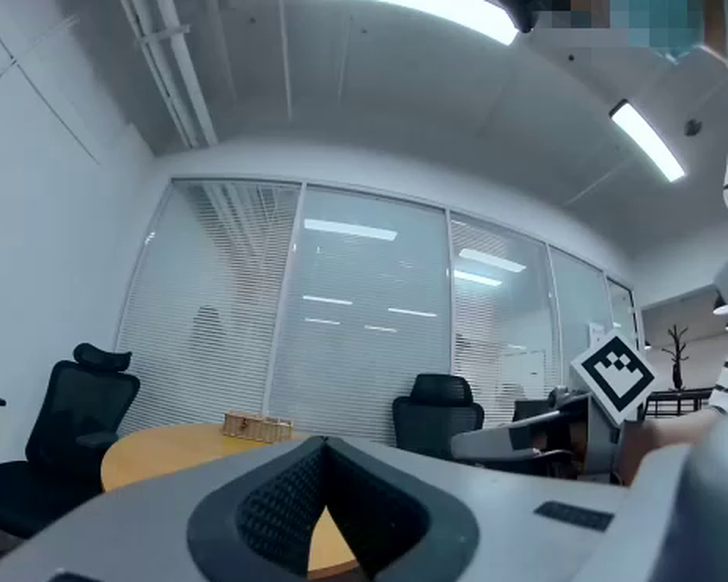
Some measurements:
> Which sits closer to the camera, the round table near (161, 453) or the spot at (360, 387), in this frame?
the round table near (161, 453)
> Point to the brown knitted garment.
No brown knitted garment in view, so I can't say.
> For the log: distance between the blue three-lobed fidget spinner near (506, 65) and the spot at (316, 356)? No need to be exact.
I can't answer that: there isn't a blue three-lobed fidget spinner in the photo.
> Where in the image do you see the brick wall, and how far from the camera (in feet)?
This image doesn't seem to have a brick wall in it.
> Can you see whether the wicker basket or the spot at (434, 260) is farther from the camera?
the spot at (434, 260)
